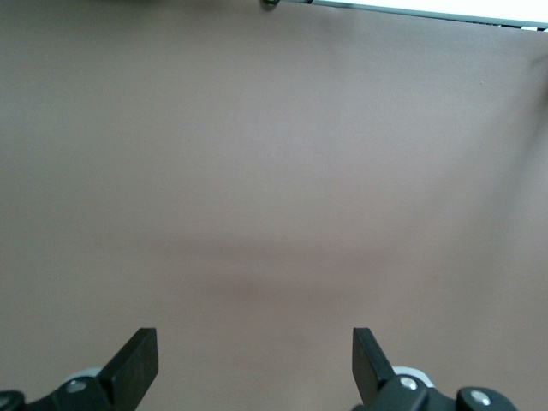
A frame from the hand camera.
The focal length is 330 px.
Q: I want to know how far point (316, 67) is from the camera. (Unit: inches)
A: 23.8
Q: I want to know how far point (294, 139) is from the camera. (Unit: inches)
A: 24.2
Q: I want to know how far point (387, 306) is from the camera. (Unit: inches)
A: 25.3
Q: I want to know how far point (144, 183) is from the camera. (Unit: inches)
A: 24.6
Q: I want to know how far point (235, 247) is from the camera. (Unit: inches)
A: 24.9
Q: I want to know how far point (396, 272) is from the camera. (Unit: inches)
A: 25.0
